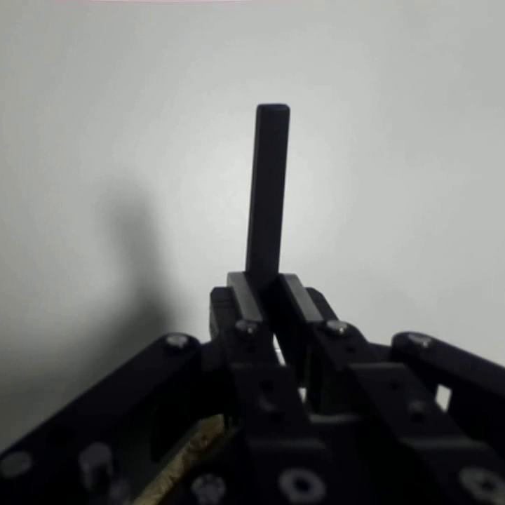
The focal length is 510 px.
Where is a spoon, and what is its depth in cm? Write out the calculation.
Location: (268, 186)
Opposite edges: (260, 290), (273, 104)
Size in pixels = sqrt((273 - 260)^2 + (290 - 104)^2) = 186 px
Actual size: about 5.9 cm
Distance = focal length * actual size / size in pixels = 510 * 5.9 / 186 = 16.2 cm
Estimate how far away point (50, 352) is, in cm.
23.3
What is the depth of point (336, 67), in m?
0.26
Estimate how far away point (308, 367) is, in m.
0.14
